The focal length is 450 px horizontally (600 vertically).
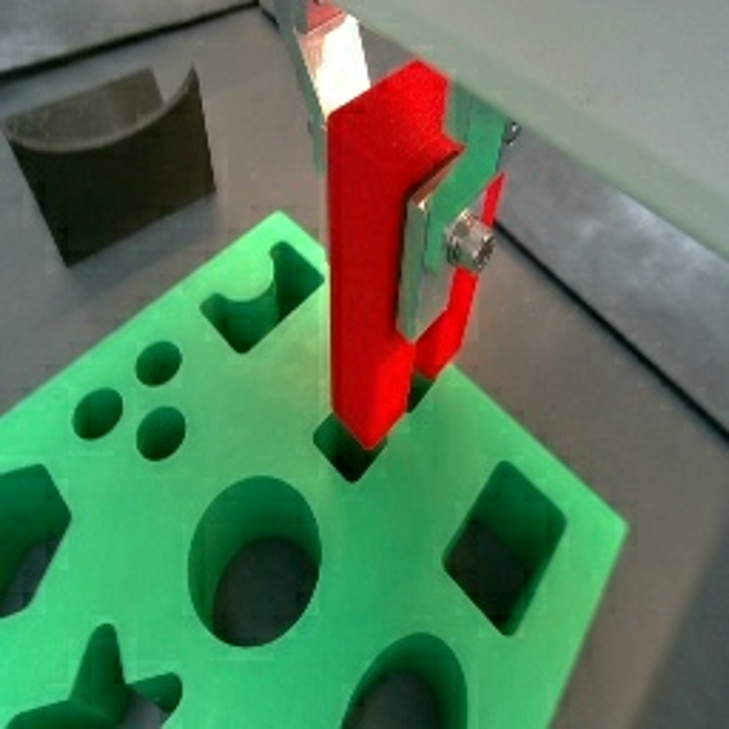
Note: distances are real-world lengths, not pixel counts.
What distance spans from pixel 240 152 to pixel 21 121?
0.541 ft

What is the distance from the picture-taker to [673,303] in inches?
11.67

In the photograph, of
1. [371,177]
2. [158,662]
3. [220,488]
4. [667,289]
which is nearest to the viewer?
[371,177]

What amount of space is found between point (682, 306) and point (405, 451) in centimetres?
22.2

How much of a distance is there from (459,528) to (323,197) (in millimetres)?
250

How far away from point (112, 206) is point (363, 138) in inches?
10.80

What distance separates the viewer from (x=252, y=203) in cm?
36.3

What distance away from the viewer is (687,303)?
29.2cm

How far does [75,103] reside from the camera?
0.358 meters

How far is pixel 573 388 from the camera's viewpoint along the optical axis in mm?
291

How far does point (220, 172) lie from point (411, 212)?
0.312m

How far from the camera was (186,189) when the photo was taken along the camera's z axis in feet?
1.149

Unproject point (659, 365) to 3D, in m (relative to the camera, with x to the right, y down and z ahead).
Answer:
(0.204, -0.001, 0.297)

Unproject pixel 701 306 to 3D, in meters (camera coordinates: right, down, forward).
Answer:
(0.226, -0.030, 0.289)

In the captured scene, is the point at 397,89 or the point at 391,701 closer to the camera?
the point at 397,89

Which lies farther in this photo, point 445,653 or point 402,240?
point 445,653

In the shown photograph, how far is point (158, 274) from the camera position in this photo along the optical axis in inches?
12.57

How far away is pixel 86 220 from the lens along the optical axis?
1.019ft

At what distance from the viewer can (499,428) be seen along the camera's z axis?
21.4cm

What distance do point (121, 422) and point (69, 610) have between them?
0.062 m

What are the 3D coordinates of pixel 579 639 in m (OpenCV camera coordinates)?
(0.086, 0.079, 0.171)

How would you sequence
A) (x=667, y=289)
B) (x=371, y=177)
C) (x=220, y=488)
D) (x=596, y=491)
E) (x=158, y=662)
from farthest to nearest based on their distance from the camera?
(x=667, y=289) → (x=596, y=491) → (x=220, y=488) → (x=158, y=662) → (x=371, y=177)

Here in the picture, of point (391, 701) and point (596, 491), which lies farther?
point (596, 491)
